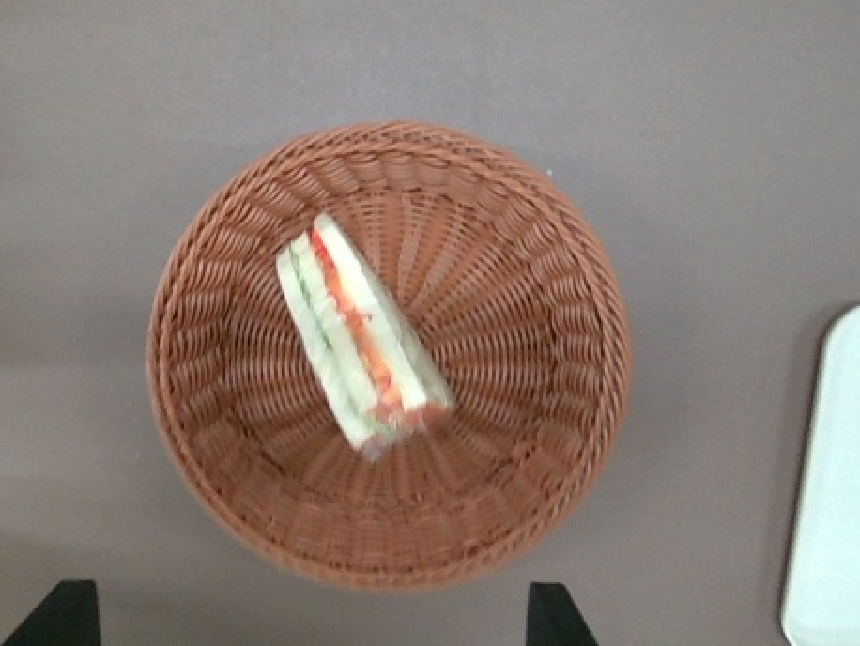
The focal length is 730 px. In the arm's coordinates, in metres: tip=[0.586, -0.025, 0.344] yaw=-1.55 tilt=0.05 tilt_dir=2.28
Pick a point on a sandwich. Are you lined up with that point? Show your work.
Sandwich: pixel (357, 340)
Going straight down, the gripper lands at: (364, 376)
Offset right in the picture ~ -0.005 m
Offset up in the picture ~ 0.015 m
Picture right, in the arm's axes = (cos(yaw), sin(yaw)) = (cos(-1.55), sin(-1.55)) = (0.021, -1.000)
Picture up, in the arm's axes = (-sin(yaw), cos(yaw)) = (1.000, 0.021)
Move = offset right * picture right + offset up * picture up = -0.005 * (0.021, -1.000) + 0.015 * (1.000, 0.021) = (0.015, 0.005) m
New position = tip + move = (0.586, -0.025) + (0.015, 0.005) = (0.601, -0.020) m
Distance to move = sqrt(0.015**2 + 0.005**2) = 0.016 m
Lined up (within 0.02 m)? 0.016 < 0.02, so yes
